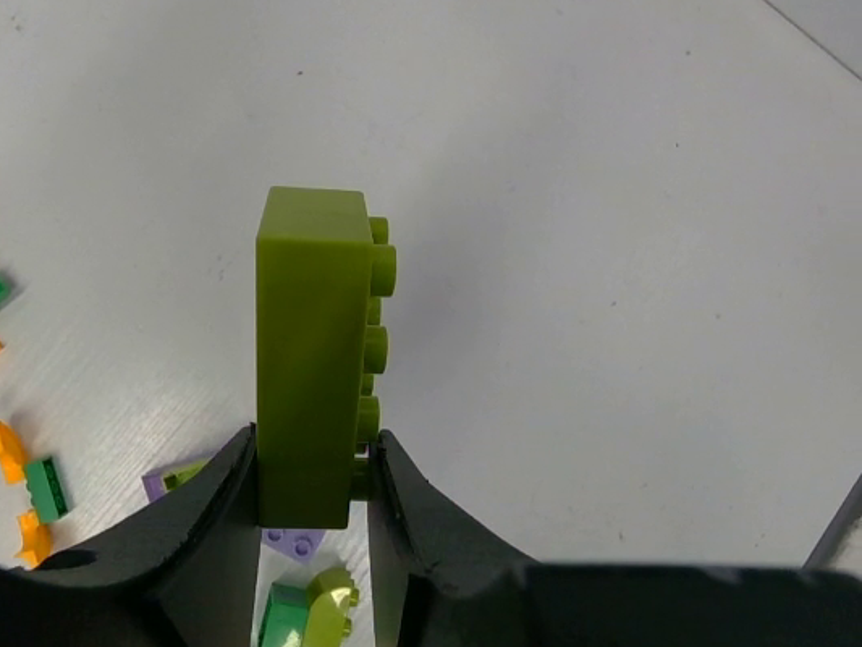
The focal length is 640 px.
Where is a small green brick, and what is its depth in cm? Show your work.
Position in the image: (41, 473)
Opposite edges: (37, 461), (53, 519)
Span in pixels = √((53 - 37)² + (519 - 461)²) = 60 px
Actual span ≈ 3.0 cm
Distance = focal length · actual span / span in pixels = 640 · 3.0 / 60 = 32.0 cm
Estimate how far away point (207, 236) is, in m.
0.34
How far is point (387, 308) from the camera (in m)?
0.35
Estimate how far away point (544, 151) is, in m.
0.37
